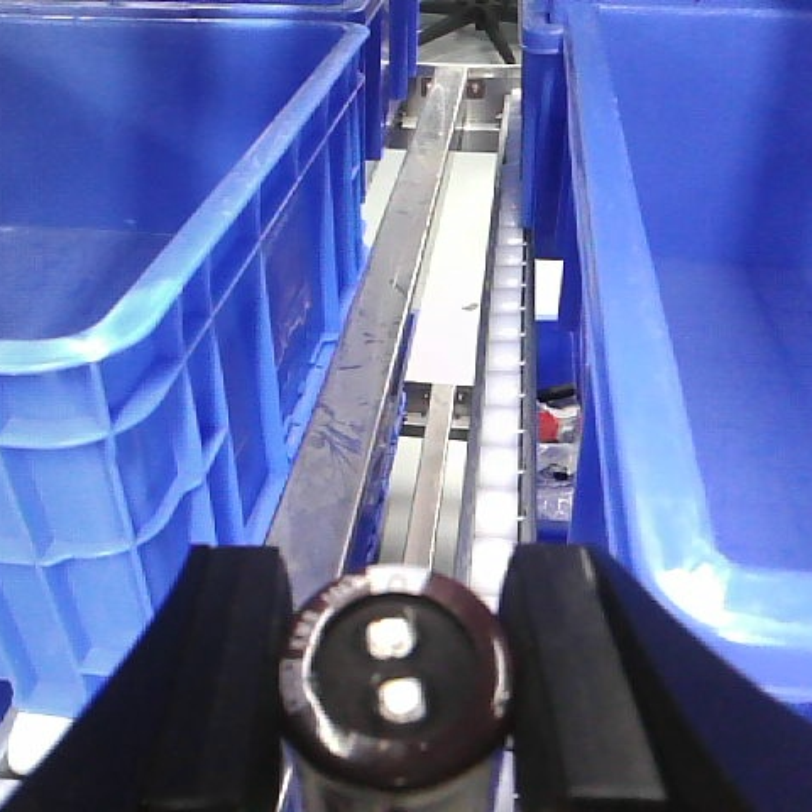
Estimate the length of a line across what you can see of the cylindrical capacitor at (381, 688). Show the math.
True size ≈ 2.5 cm
Endpoints: (281, 688), (510, 688)
Size in pixels = 510 - 281 = 229 px
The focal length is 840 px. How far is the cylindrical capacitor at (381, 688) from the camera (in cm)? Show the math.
Distance from the camera = focal length · true size / size in pixels = 840 · 2.5 / 229 = 9.2 cm
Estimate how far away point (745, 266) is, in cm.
60.0
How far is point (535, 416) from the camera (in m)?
0.50
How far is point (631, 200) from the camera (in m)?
0.30
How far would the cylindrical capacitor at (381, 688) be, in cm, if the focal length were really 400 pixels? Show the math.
Distance from the camera = focal length · true size / size in pixels = 400 · 2.5 / 229 = 4.4 cm
